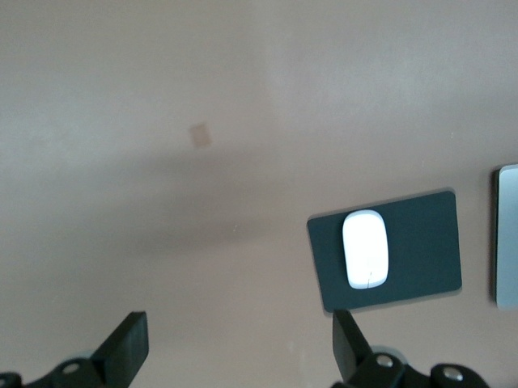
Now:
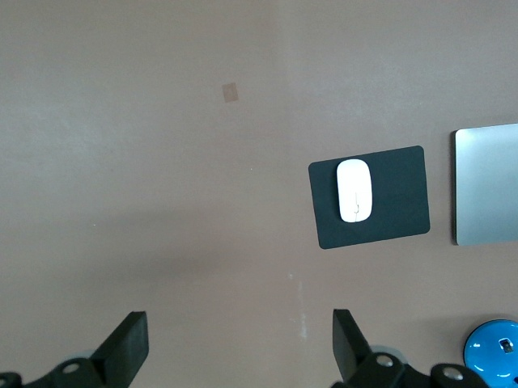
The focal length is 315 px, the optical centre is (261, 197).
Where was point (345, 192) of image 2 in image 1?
[353, 252]
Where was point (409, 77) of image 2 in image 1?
[437, 101]
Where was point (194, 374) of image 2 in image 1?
out of view
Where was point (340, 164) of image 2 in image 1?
[347, 218]
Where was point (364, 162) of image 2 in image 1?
[378, 214]
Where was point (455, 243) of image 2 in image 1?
[495, 306]
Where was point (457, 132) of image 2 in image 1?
[501, 171]
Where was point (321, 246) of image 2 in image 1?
[326, 309]
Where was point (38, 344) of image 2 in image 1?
out of view
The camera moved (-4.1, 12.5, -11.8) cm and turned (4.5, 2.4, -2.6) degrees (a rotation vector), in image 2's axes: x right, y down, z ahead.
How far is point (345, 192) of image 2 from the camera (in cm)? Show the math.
In image 1: (353, 252)
Lens distortion: small
Corrected for the turn = (353, 252) rotated by (-4.5, -2.4, 2.6) degrees = (337, 281)
Shift in y = 281 − 192 = 89 px
Pixels from centre = 281 − 197 = 84 px
Depth = (focal length × move down − pixels from centre × move ahead) / shift = (315 × 12.5 − 84 × (-11.8)) / 89 = (3937.5 − (-991.2)) / 89 = 4928.7 / 89 = 55.4 cm
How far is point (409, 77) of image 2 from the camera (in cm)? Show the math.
In image 1: (437, 101)
Lens distortion: small
Corrected for the turn = (437, 101) rotated by (-4.5, -2.4, 2.6) degrees = (420, 137)
Shift in y = 137 − 77 = 60 px
Pixels from centre = 137 − 197 = -60 px
Depth = (focal length × move down − pixels from centre × move ahead) / shift = (315 × 12.5 − (-60) × (-11.8)) / 60 = (3937.5 − 708) / 60 = 3229.5 / 60 = 53.8 cm
